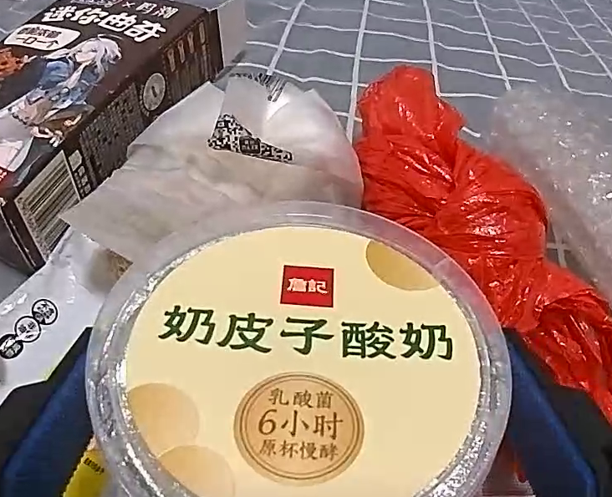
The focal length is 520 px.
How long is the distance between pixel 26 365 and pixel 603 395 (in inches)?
7.74

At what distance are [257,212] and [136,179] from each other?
0.063 m

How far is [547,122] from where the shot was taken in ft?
0.633

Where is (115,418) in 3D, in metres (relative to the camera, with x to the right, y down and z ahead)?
(-0.036, 0.033, 0.089)

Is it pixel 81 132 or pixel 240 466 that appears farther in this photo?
pixel 81 132

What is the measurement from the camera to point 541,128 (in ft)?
0.632

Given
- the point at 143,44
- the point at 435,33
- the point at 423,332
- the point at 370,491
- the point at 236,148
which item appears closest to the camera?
the point at 370,491

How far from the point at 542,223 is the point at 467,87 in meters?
0.167

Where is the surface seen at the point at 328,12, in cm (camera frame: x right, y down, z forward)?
(1.7, -17.5, 35.5)

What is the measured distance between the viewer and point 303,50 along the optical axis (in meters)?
0.309

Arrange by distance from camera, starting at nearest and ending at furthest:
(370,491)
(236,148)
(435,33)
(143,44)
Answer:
(370,491)
(236,148)
(143,44)
(435,33)

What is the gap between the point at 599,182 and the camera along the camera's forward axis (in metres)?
0.173

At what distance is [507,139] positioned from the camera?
0.667 feet

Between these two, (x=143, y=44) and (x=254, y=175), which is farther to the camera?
(x=143, y=44)

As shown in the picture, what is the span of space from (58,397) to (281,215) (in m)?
0.068

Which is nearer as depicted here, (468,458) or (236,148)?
(468,458)

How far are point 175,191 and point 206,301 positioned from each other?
6.8 cm

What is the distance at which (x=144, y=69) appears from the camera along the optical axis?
0.668 feet

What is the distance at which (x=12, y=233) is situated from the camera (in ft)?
0.524

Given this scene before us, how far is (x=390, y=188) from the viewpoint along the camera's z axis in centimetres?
17.8

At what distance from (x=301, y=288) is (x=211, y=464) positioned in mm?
43

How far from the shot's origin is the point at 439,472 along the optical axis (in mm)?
84

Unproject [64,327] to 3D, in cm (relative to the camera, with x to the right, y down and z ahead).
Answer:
(-8.5, 3.0, 16.8)
